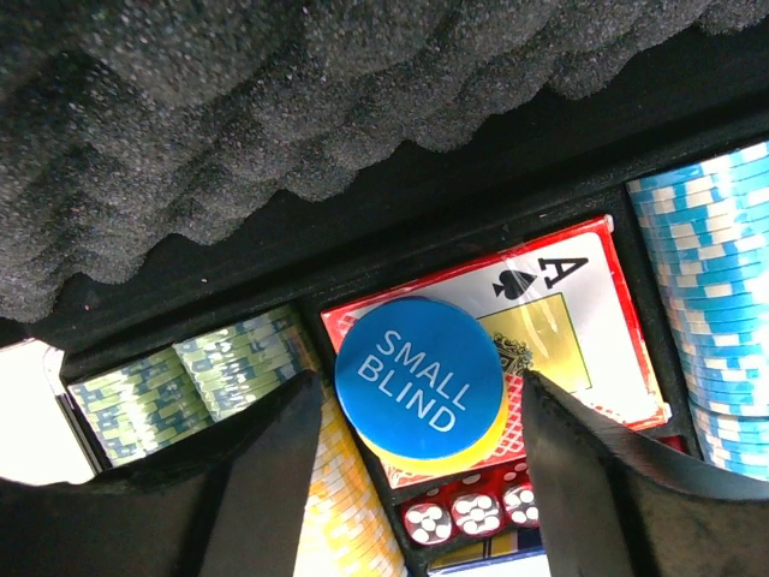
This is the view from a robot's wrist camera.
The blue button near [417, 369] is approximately 4.7 centimetres in width.
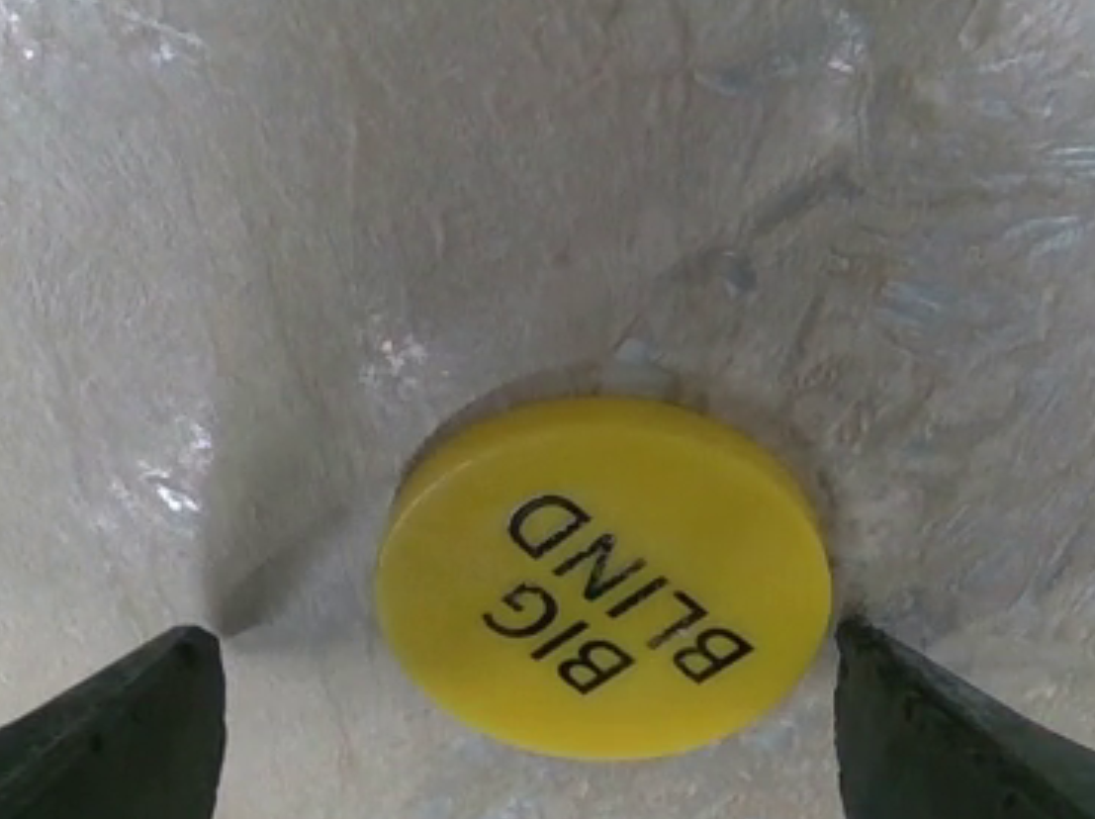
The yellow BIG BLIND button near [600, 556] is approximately 4.9 centimetres in width.
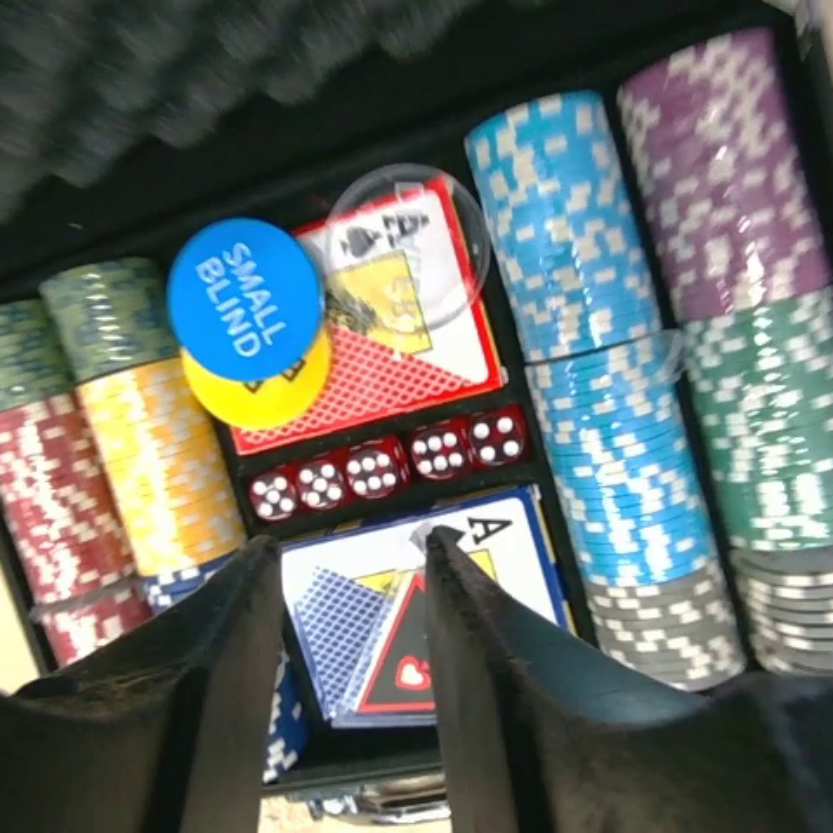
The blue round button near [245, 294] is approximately 4.9 centimetres in width.
